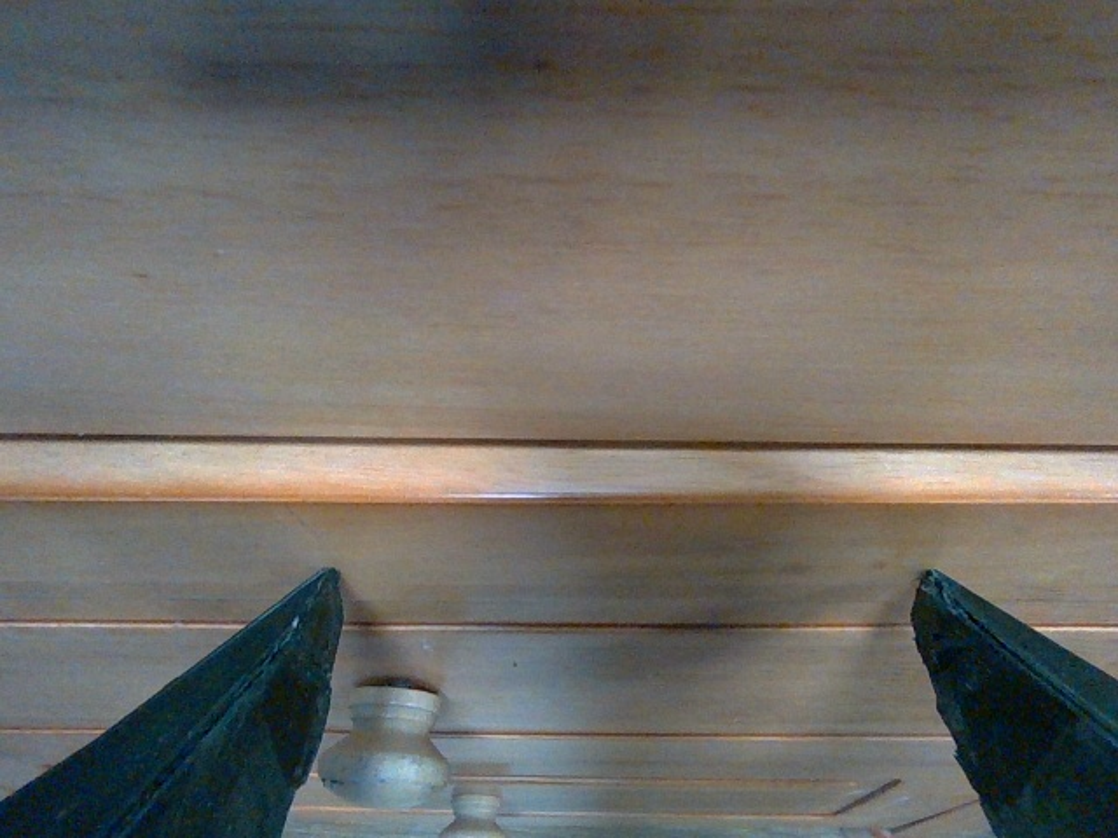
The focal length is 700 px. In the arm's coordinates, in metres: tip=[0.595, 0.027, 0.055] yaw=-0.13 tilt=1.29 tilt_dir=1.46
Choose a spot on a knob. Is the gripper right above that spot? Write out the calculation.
Knob: pixel (388, 749)
Where the gripper would land: (614, 583)
Error right in the image: about -0.039 m
Error up in the image: about -0.010 m
Image right, in the arm's axes = (cos(yaw), sin(yaw)) = (cos(-0.13), sin(-0.13)) = (0.992, -0.130)
Image up, in the arm's axes = (-sin(yaw), cos(yaw)) = (0.130, 0.992)
Move = error right * image right + error up * image up = -0.039 * (0.992, -0.130) + (-0.010) * (0.130, 0.992) = (-0.040, -0.005) m
Goal = tip + move = (0.595, 0.027) + (-0.040, -0.005) = (0.555, 0.022) m
Distance to move = sqrt((-0.040)^2 + (-0.005)^2) = 0.040 m
Lined up (within 0.02 m)? 0.040 >= 0.02, so no
